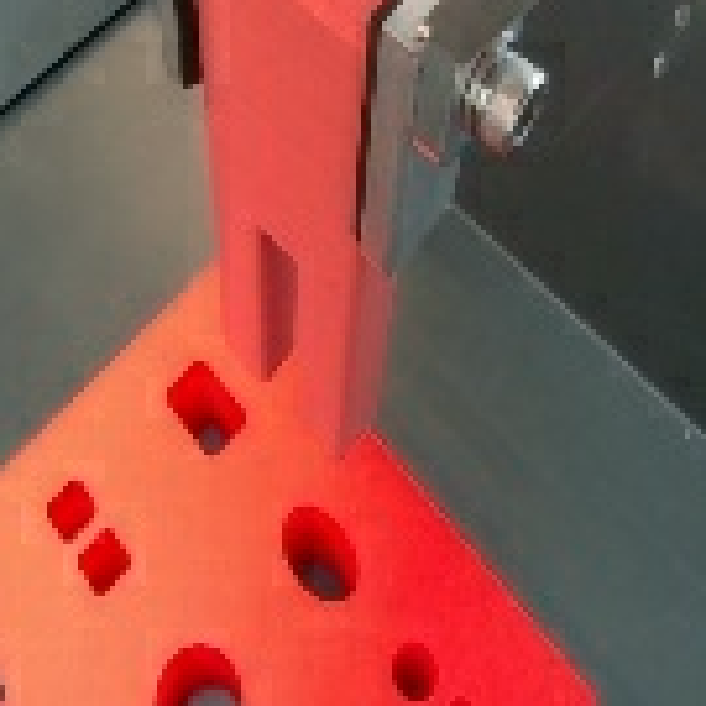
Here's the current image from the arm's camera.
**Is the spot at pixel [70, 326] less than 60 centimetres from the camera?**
yes

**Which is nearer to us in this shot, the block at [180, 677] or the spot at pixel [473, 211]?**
block at [180, 677]

